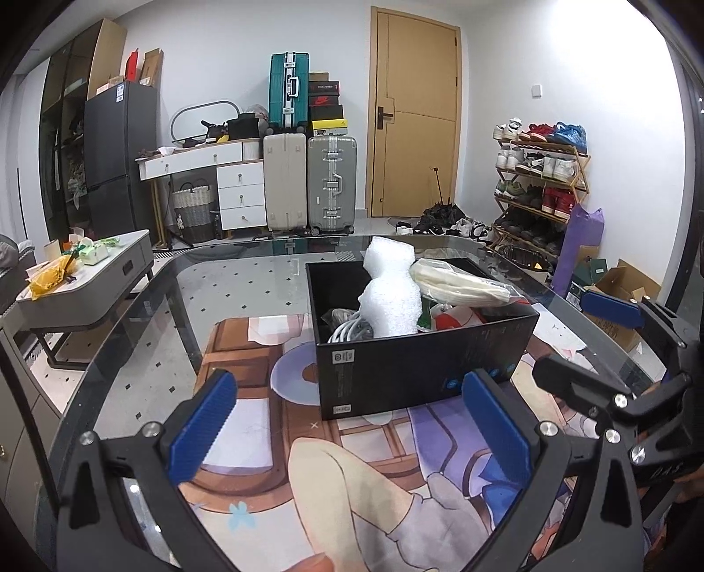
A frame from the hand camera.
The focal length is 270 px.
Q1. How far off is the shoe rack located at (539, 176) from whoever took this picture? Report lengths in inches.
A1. 47.3 inches

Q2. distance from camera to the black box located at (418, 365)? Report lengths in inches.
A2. 6.8 inches

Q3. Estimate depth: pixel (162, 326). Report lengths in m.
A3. 0.306 meters

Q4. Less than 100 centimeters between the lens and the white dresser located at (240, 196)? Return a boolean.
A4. False

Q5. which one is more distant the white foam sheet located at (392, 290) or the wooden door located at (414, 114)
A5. The wooden door

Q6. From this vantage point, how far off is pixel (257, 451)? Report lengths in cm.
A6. 15.5 centimeters

